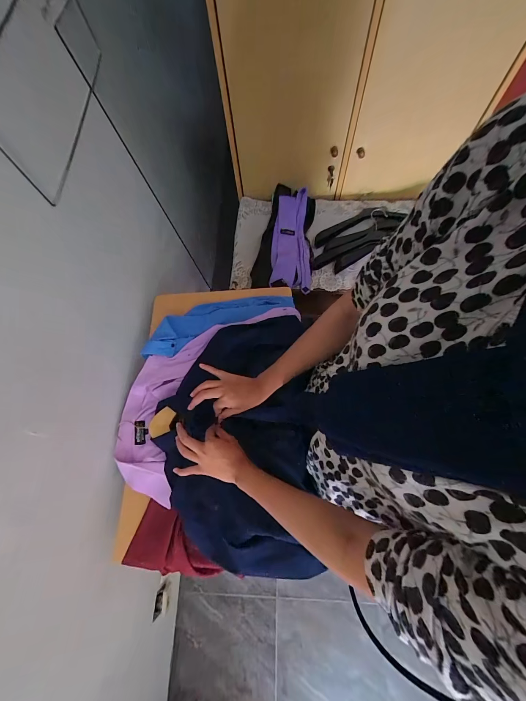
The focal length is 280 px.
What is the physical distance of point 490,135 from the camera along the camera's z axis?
0.192m

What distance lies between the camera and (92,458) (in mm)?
833

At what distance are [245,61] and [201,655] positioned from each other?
1.894 m

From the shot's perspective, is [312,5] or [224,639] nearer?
[312,5]

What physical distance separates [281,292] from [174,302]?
1.019ft

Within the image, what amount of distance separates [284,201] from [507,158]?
0.836m

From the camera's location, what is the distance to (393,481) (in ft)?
0.702

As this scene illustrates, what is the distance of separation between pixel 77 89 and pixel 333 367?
81.1cm

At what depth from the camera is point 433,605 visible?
0.615ft

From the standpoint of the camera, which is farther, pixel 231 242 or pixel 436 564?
pixel 231 242

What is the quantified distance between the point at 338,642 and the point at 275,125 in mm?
1855

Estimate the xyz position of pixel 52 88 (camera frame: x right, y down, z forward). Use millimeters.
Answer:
(-468, -580, 623)

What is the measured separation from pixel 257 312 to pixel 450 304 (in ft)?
1.873

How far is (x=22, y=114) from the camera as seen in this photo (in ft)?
2.204

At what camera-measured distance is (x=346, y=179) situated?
947 millimetres

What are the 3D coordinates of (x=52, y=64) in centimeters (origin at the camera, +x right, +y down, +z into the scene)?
(-43.1, -58.7, 57.6)

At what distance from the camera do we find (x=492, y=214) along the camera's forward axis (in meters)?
0.185

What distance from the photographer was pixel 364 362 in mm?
261

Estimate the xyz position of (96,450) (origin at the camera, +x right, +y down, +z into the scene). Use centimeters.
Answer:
(-50.1, 29.9, 84.3)

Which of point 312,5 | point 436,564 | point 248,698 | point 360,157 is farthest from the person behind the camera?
point 248,698

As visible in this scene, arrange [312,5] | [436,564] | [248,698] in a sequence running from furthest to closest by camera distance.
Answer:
[248,698]
[312,5]
[436,564]

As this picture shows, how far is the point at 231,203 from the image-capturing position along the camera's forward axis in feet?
3.775

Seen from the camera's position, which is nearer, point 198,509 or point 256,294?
point 198,509
